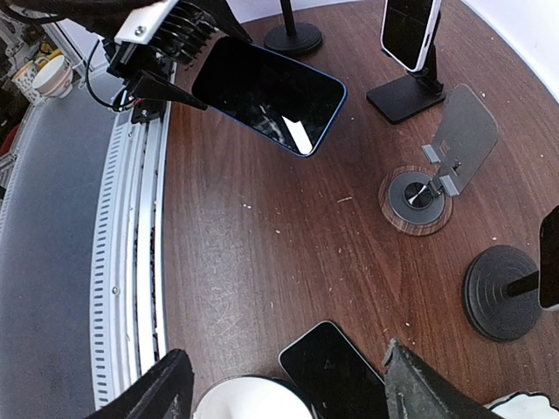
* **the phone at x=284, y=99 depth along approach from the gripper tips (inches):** 6.8
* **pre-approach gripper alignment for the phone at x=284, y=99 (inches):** left: 0.1 / up: 3.0
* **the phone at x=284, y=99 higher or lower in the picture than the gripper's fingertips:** higher
